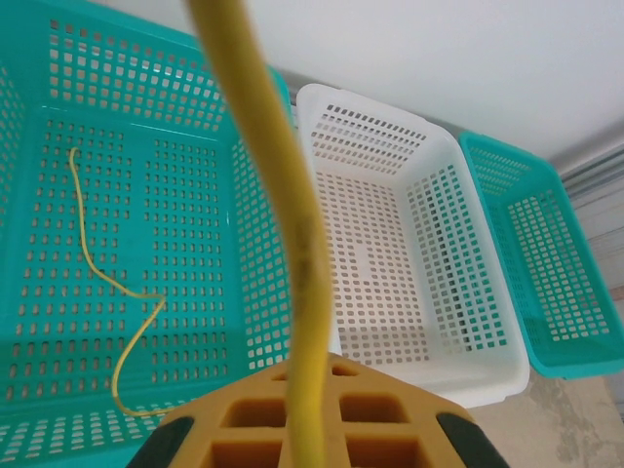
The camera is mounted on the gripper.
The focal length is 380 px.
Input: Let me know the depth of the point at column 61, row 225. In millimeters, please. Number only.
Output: 335
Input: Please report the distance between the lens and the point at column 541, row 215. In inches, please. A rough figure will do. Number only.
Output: 26
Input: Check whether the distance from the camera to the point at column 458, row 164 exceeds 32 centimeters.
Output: Yep.
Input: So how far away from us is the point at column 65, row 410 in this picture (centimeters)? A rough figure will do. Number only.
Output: 28
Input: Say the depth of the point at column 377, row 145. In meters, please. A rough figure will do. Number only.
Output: 0.52
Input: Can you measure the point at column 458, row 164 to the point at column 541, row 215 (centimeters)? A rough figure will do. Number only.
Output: 26
